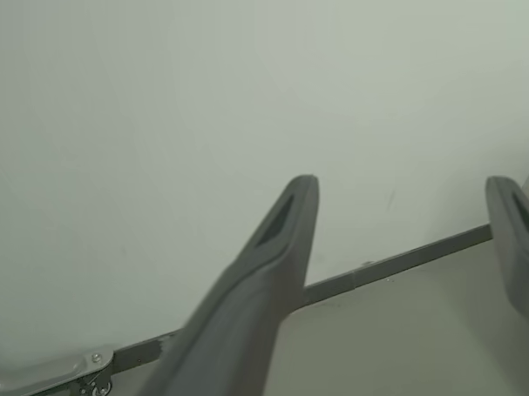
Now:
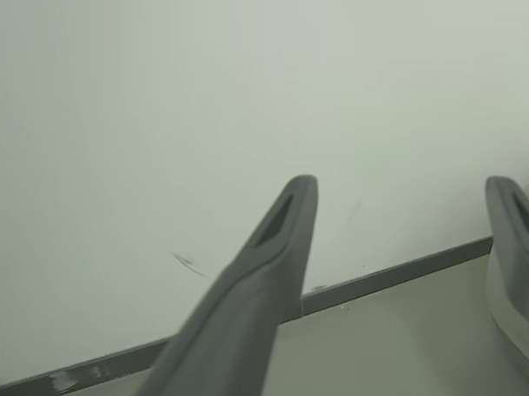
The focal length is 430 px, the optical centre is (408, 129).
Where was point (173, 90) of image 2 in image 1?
[244, 103]
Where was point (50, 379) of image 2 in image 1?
[158, 342]
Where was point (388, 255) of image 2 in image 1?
[426, 233]
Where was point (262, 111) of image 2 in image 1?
[313, 116]
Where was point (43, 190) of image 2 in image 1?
[151, 188]
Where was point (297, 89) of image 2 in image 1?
[340, 95]
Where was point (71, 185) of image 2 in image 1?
[171, 183]
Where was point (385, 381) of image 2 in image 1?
[429, 336]
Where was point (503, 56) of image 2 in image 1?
[514, 52]
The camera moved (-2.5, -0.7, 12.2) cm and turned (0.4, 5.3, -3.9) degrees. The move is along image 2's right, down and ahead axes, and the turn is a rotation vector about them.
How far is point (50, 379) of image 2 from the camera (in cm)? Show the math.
Same point in image 1: (158, 342)
Lens distortion: too large to triangulate
Estimated depth ≈ 61.1 cm
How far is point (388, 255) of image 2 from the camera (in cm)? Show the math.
Same point in image 1: (426, 233)
Lens distortion: small
Corrected for the turn = (426, 233) rotated by (-0.4, -5.3, 3.9) degrees = (379, 236)
Shift in y = 236 − 255 = -19 px
Pixels from centre = 236 − 129 = 107 px
Depth = (focal length × move down − pixels from centre × move ahead) ÷ shift = (430 × (-0.7) − 107 × 12.2) ÷ (-19) = (-301 − 1305.4) ÷ (-19) = -1606.4 ÷ (-19) = 84.5 cm
